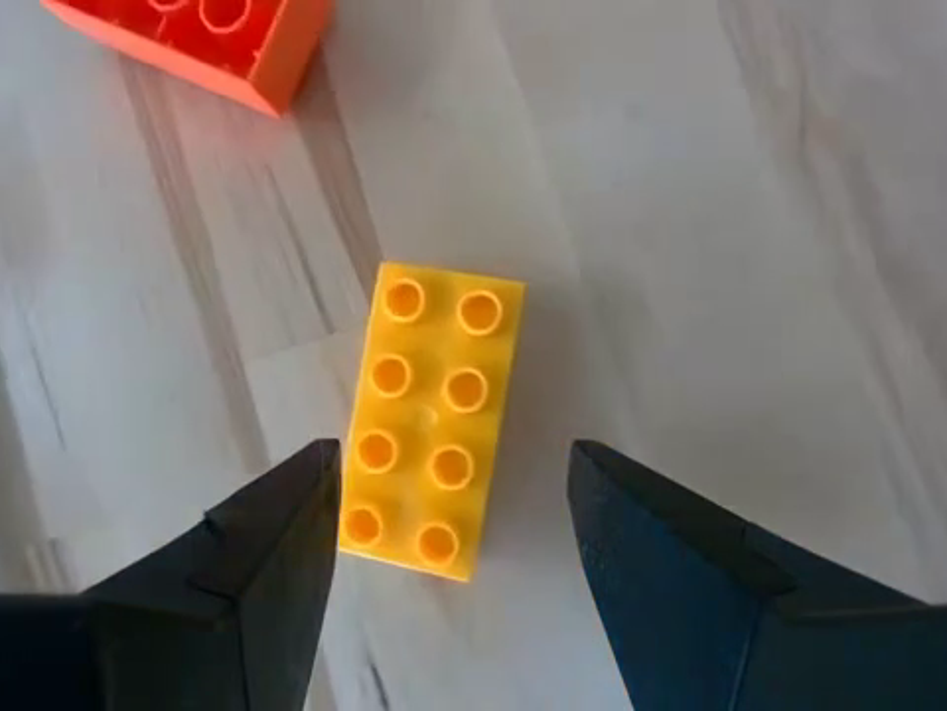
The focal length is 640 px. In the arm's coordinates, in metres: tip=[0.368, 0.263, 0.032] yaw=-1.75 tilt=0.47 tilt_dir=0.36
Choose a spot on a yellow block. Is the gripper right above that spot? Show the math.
Yellow block: at (433, 419)
Where the gripper would land: (486, 458)
Gap right in the picture ≈ -0.011 m
Gap up in the picture ≈ 0.008 m
Picture right, in the arm's axes = (cos(yaw), sin(yaw)) = (cos(-1.75), sin(-1.75)) = (-0.178, -0.984)
Picture up, in the arm's axes = (-sin(yaw), cos(yaw)) = (0.984, -0.178)
Move = gap right · picture right + gap up · picture up = -0.011 · (-0.178, -0.984) + 0.008 · (0.984, -0.178) = (0.010, 0.009) m
New position = tip + move = (0.368, 0.263) + (0.010, 0.009) = (0.378, 0.272) m
Distance to move = √(0.010² + 0.009²) = 0.013 m
Lined up (within 0.02 m)? 0.013 < 0.02, so yes
